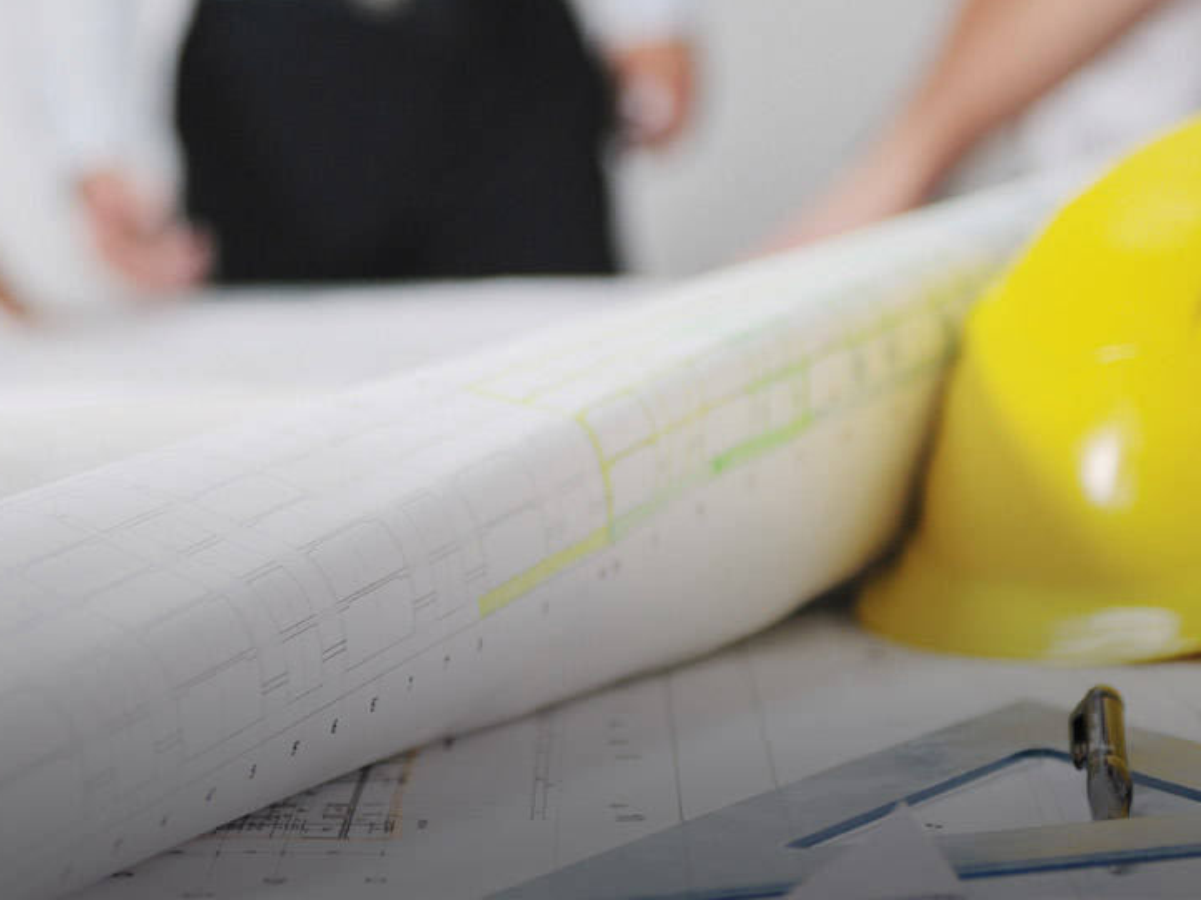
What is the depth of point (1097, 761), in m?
0.564
